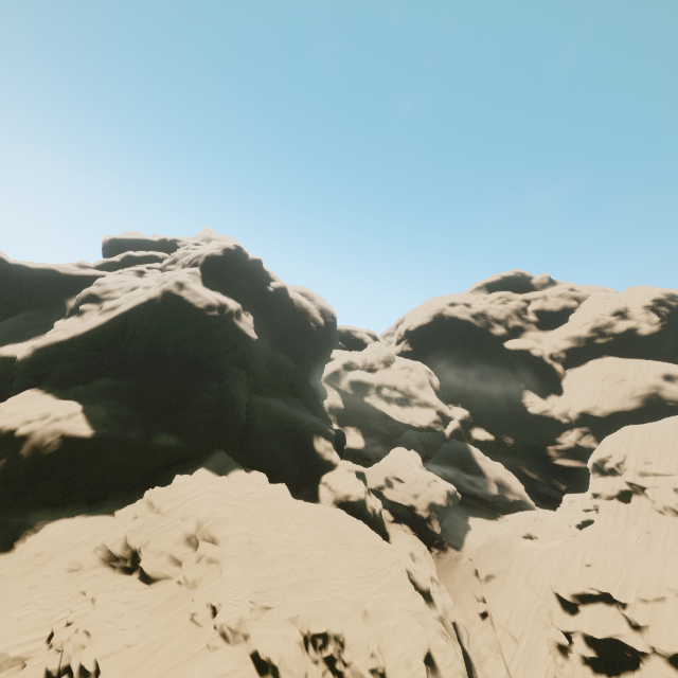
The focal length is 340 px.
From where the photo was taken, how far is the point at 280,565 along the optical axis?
23562mm

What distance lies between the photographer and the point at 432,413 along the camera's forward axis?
259ft

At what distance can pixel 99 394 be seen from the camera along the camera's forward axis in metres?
35.4

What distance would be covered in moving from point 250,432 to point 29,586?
83.0 ft

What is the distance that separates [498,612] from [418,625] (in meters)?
21.2

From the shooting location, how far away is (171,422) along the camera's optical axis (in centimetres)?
3853

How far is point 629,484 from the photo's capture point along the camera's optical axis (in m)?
48.3

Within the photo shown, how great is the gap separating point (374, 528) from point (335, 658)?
27534 mm

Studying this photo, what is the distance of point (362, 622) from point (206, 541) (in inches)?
467

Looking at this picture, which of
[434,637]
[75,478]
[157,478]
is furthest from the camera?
[157,478]

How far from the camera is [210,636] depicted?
16.5 meters

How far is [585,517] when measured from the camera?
2110 inches

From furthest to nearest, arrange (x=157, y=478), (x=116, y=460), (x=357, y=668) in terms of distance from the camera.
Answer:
(x=157, y=478) → (x=116, y=460) → (x=357, y=668)

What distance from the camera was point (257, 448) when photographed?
143 ft

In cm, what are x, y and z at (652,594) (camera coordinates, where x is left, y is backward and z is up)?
(-2874, -3112, -2349)

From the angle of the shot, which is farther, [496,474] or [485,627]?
[496,474]

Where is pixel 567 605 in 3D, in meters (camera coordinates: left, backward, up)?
(-24.75, -36.75, -28.88)

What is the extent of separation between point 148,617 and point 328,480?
1089 inches

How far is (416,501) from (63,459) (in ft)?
160

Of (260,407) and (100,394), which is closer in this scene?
(100,394)

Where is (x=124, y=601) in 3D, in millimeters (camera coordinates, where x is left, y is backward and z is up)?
(11747, -18562, -14357)

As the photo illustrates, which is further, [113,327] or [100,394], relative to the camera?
[113,327]

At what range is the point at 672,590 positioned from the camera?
3098 cm
